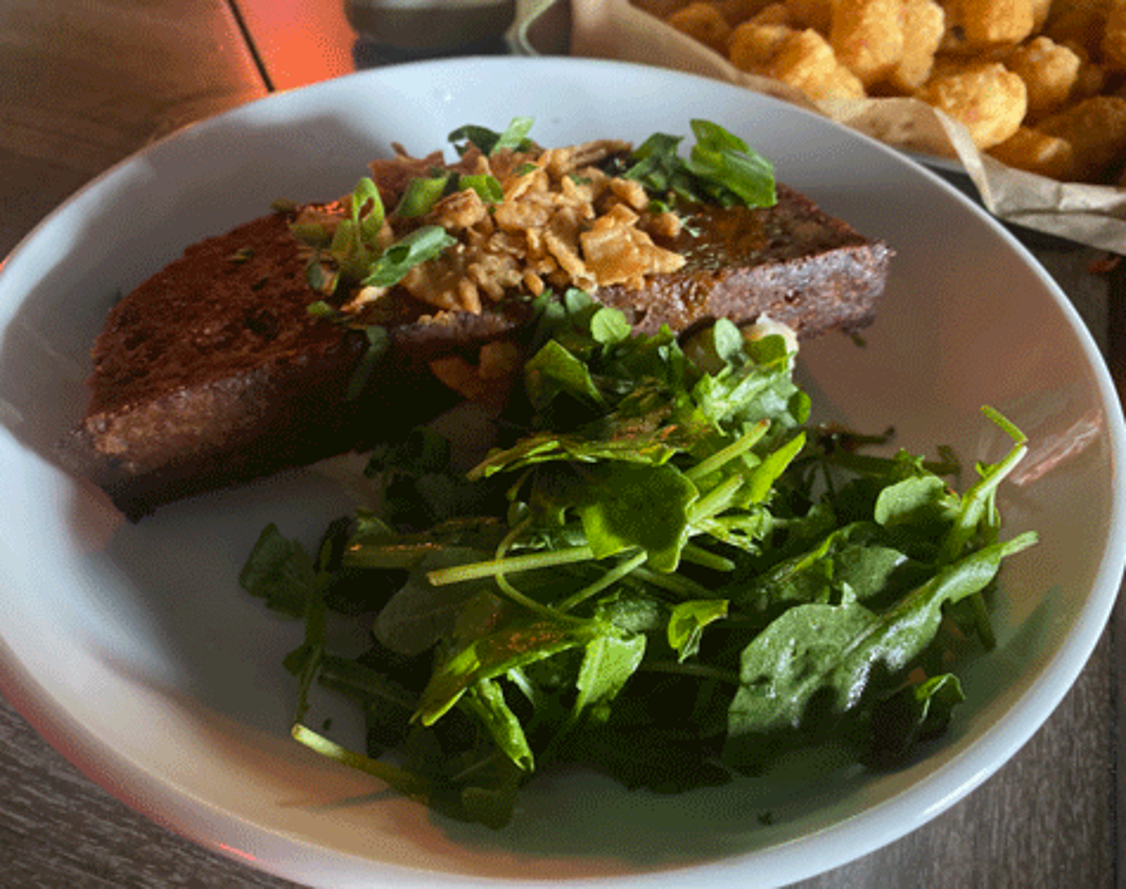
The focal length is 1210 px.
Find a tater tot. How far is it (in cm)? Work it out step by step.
Position in the image: (980, 100)
Edge pixels: (928, 84), (1022, 114)
Size in the image = sqrt((1022 - 928)^2 + (114 - 84)^2) = 99 px
True size: about 2.9 cm
Distance = focal length * true size / size in the image = 1210 * 2.9 / 99 = 35.4 cm
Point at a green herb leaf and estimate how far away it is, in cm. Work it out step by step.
Position in the image: (408, 254)
Edge pixels: (361, 283), (449, 233)
Size in the image = sqrt((449 - 361)^2 + (283 - 233)^2) = 101 px
True size: about 2.2 cm
Distance = focal length * true size / size in the image = 1210 * 2.2 / 101 = 26.4 cm
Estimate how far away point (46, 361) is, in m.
0.266
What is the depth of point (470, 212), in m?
0.268
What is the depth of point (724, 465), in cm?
22.9
